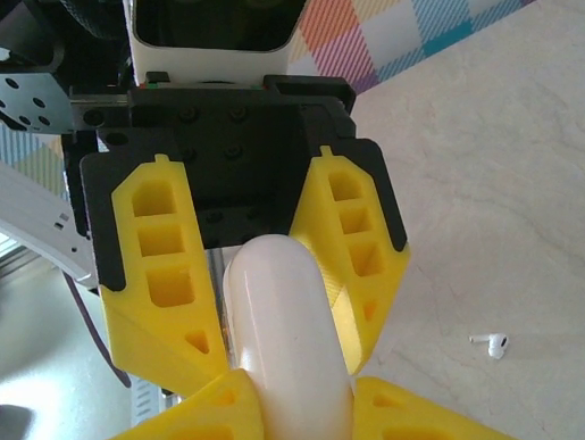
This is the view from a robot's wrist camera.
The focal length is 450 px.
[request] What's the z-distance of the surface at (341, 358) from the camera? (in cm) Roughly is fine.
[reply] I'd estimate 9 cm.
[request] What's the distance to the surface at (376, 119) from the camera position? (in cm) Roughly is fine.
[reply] About 66 cm.
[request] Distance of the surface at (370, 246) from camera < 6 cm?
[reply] nope
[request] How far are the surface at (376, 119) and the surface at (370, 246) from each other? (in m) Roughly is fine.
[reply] I'd say 0.57 m.
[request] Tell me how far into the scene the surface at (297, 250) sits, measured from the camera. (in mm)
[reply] I'd estimate 101 mm.
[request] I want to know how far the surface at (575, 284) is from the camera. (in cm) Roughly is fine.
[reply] 40 cm or so.
